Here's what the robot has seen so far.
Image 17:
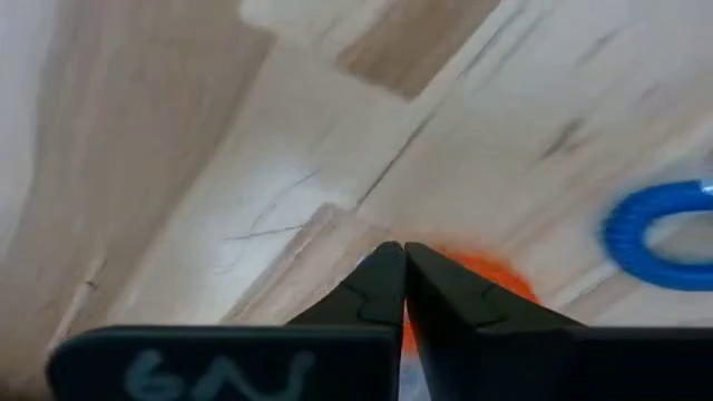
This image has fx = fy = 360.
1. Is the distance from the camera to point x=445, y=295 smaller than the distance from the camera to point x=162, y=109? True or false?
True.
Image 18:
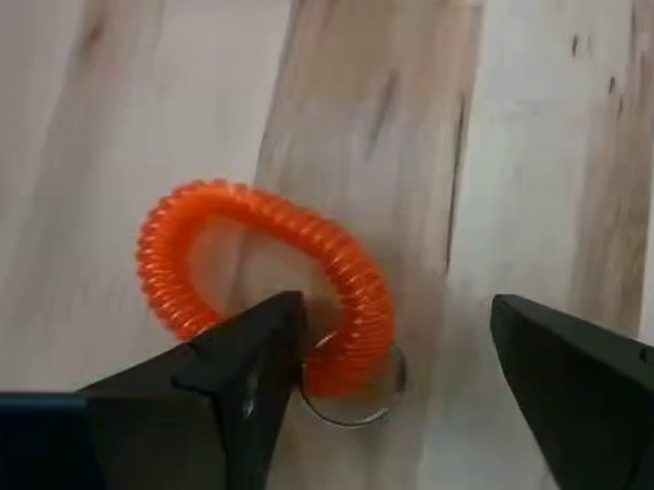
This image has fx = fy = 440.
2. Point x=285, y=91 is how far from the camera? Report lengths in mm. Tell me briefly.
I'd estimate 123 millimetres.
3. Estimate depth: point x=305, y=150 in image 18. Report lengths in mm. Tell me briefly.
Its depth is about 120 millimetres.
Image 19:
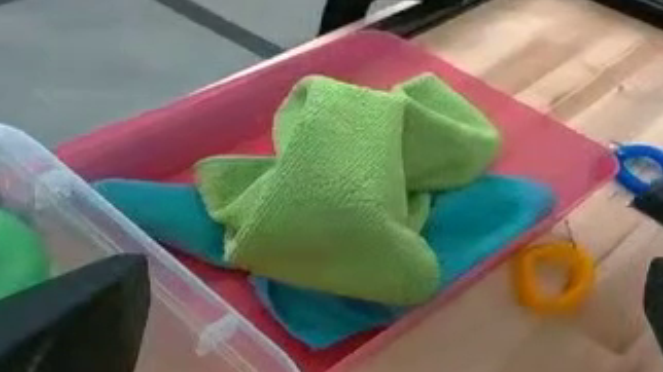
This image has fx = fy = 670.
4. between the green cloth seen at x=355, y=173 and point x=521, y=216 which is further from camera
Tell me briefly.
It would be point x=521, y=216.
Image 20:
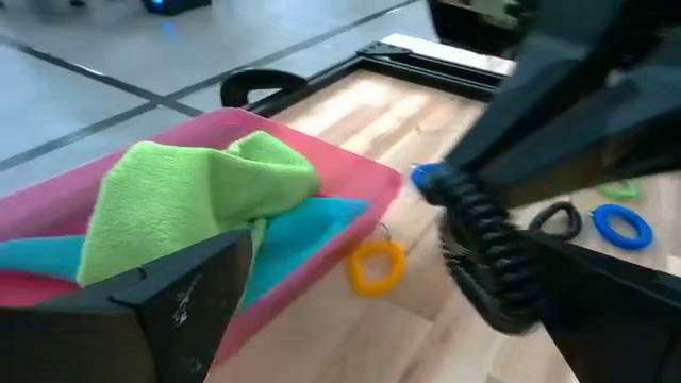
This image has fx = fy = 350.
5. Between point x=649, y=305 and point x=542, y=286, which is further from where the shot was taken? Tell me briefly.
Looks like point x=542, y=286.
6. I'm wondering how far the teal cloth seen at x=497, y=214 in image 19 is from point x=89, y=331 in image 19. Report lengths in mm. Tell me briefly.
Estimated: 338 millimetres.
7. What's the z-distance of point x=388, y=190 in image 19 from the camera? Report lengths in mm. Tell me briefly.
I'd say 295 millimetres.
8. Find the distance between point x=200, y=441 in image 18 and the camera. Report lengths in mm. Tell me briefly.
60 millimetres from the camera.
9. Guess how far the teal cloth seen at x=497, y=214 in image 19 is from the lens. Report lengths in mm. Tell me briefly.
It's about 399 millimetres away.
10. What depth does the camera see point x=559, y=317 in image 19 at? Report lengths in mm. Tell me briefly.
396 millimetres from the camera.
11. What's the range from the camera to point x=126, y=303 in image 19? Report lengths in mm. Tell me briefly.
It's 98 millimetres away.
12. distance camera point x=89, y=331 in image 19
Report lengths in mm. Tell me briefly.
Roughly 87 millimetres from the viewpoint.
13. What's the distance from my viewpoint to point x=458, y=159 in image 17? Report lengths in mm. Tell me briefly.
119 millimetres.
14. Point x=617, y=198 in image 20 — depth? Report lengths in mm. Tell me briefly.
That's 376 millimetres.
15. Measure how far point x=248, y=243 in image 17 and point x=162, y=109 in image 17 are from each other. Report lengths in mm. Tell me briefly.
Just about 51 millimetres.
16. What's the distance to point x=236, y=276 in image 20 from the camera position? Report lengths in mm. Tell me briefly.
Point x=236, y=276 in image 20 sits about 95 millimetres away.
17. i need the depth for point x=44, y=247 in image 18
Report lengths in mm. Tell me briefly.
Point x=44, y=247 in image 18 sits about 118 millimetres away.
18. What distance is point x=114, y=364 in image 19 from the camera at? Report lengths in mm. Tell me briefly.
Maybe 95 millimetres.
